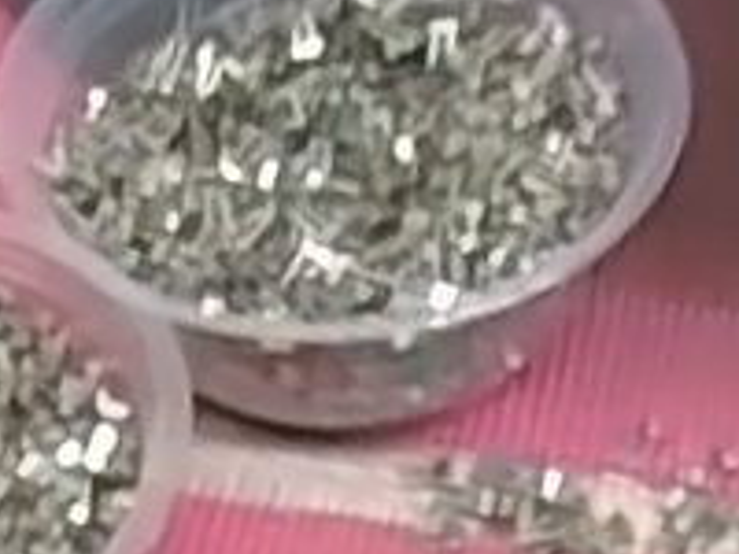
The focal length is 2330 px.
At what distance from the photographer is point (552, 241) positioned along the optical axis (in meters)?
0.45

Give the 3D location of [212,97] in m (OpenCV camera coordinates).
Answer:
(-0.034, -0.039, 0.508)

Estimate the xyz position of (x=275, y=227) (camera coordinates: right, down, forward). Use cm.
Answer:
(-1.9, -1.0, 46.0)

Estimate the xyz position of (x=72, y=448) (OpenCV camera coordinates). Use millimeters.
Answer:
(-54, 31, 423)

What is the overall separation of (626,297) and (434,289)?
0.07 metres

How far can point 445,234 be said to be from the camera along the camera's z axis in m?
0.45

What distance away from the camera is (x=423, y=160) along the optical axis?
485 mm

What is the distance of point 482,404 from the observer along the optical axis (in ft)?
1.58

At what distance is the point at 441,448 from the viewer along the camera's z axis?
1.571 ft

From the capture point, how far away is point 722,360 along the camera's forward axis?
0.49m

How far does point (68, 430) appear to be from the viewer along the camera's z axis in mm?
426

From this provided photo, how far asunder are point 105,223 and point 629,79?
4.39 inches

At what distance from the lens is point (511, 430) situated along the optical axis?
47.8 cm

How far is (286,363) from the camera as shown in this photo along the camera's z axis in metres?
0.46

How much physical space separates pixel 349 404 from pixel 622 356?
0.203 feet

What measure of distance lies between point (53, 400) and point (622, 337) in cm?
12.7
